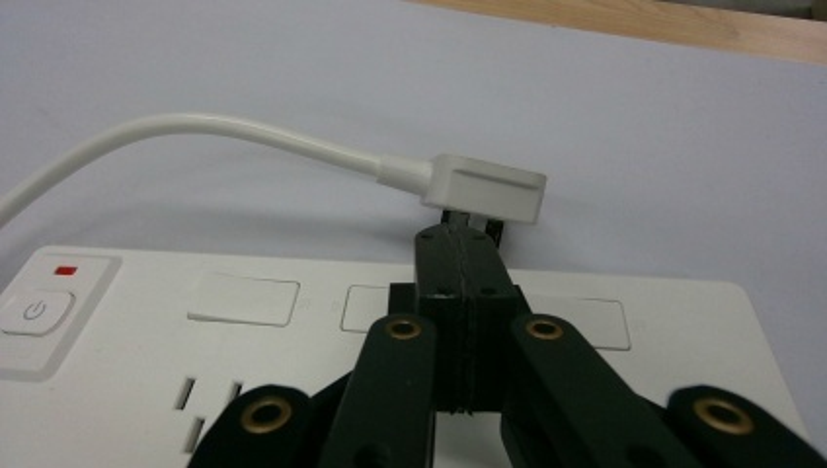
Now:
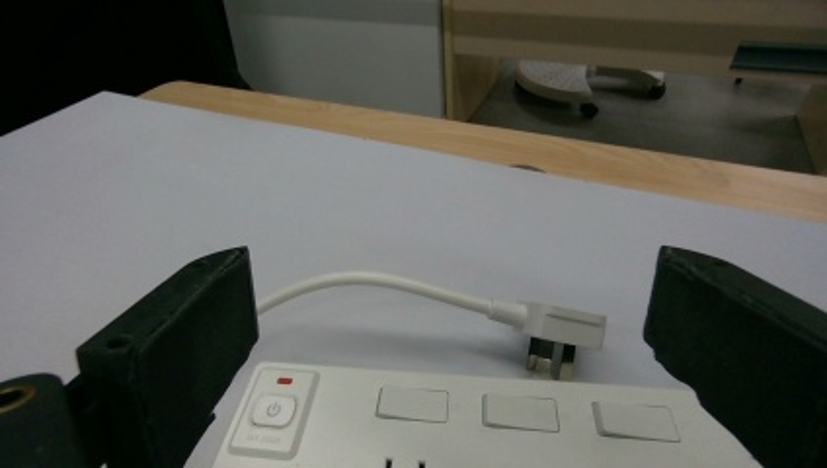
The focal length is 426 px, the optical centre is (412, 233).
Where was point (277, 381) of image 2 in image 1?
[55, 271]
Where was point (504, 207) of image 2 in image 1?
[441, 58]
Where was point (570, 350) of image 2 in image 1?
[496, 227]
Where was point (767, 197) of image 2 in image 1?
[786, 50]
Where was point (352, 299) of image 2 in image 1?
[218, 170]
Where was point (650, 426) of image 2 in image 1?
[590, 328]
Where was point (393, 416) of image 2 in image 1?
[211, 317]
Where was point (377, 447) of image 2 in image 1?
[178, 362]
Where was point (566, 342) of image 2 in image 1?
[485, 213]
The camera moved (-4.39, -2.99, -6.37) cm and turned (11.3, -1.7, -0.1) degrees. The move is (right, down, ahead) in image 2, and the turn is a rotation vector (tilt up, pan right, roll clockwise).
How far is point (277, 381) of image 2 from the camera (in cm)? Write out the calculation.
In image 1: (55, 271)
Lens distortion: small
Without the rotation = (55, 271) rotated by (-11.3, 1.7, 0.1) degrees = (63, 356)
Shift in x = 63 − 277 = -214 px
Pixels from centre = 63 − 412 = -349 px
Depth = (focal length × move right − pixels from centre × move ahead) / shift = (426 × (-4.39) − (-349) × (-6.37)) / (-214) = (-1870.14 − 2223.13) / (-214) = -4093.27 / (-214) = 19.1 cm
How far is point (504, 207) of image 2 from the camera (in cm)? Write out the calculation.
In image 1: (441, 58)
Lens distortion: small
Without the rotation = (441, 58) rotated by (-11.3, 1.7, 0.1) degrees = (452, 150)
Shift in y = 150 − 207 = -57 px
Pixels from centre = 150 − 233 = -83 px
Depth = (focal length × move down − pixels from centre × move ahead) / shift = (426 × (-2.99) − (-83) × (-6.37)) / (-57) = (-1273.74 − 528.71) / (-57) = -1802.45 / (-57) = 31.6 cm
